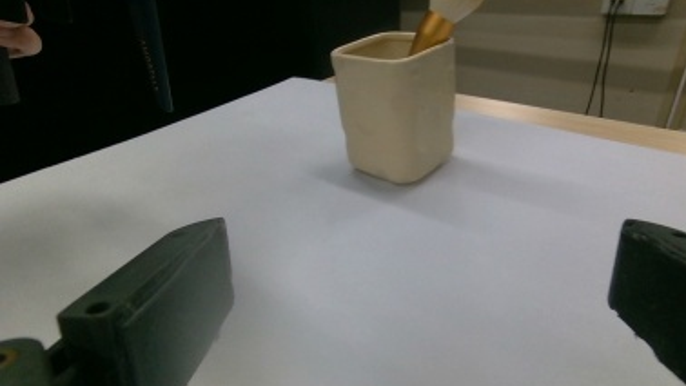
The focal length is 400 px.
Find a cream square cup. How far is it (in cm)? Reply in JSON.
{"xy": [396, 87], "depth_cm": 28.7}
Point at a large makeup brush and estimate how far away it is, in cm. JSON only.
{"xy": [445, 15], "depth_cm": 29.6}
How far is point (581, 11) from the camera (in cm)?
125.8
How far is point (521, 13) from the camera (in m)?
1.373
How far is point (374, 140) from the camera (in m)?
0.326
